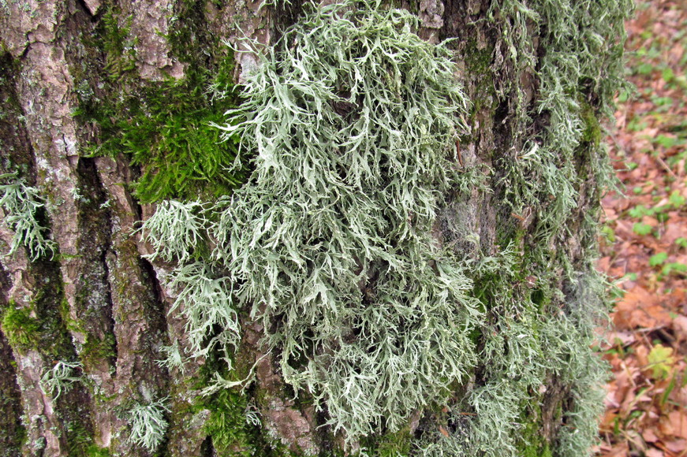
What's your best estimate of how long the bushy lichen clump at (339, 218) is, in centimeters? roughly 26.0 centimeters
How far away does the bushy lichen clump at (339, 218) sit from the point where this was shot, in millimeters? roughly 341 millimeters
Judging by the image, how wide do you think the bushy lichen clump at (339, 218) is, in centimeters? roughly 17.0 centimeters
